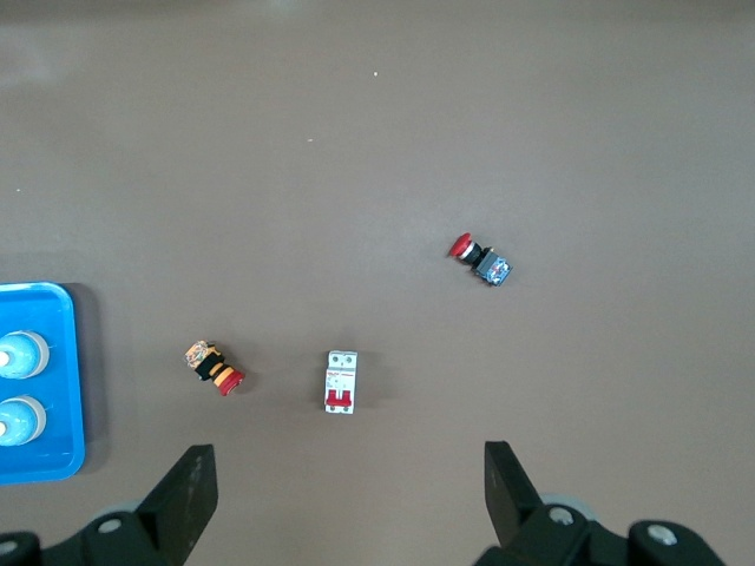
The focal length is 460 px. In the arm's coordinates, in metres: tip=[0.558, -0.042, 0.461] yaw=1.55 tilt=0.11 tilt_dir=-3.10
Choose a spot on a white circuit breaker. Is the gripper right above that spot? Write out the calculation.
White circuit breaker: pixel (340, 383)
Going straight down, the gripper lands at: (372, 327)
Error right in the image: about -0.040 m
Error up in the image: about -0.064 m
Image right, in the arm's axes = (cos(yaw), sin(yaw)) = (cos(1.55), sin(1.55)) = (0.021, 1.000)
Image up, in the arm's axes = (-sin(yaw), cos(yaw)) = (-1.000, 0.021)
Move = error right * image right + error up * image up = -0.040 * (0.021, 1.000) + (-0.064) * (-1.000, 0.021) = (0.063, -0.041) m
New position = tip + move = (0.558, -0.042) + (0.063, -0.041) = (0.621, -0.083) m
Distance to move = sqrt(0.063^2 + (-0.041)^2) = 0.075 m
Lined up (within 0.02 m)? 0.075 >= 0.02, so no
